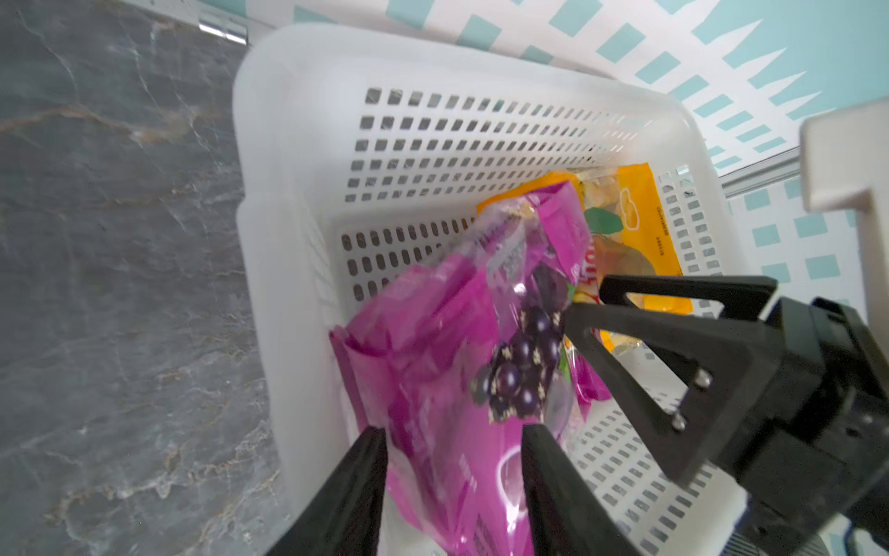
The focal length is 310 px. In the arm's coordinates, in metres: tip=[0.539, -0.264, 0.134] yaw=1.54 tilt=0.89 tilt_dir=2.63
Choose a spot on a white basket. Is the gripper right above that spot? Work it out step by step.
White basket: pixel (387, 128)
Going straight down, the gripper lands at: (431, 438)
Error right in the image ≈ -0.014 m
Error up in the image ≈ 0.131 m
Image right, in the arm's axes = (cos(yaw), sin(yaw)) = (cos(1.54), sin(1.54)) = (0.031, 1.000)
Image up, in the arm's axes = (-sin(yaw), cos(yaw)) = (-1.000, 0.031)
Move = error right × image right + error up × image up = -0.014 × (0.031, 1.000) + 0.131 × (-1.000, 0.031) = (-0.131, -0.010) m
New position = tip + move = (0.539, -0.264) + (-0.131, -0.010) = (0.408, -0.274) m
Distance to move = √((-0.131)² + (-0.010)²) = 0.131 m
Lined up (within 0.02 m)? 0.131 ≥ 0.02, so no
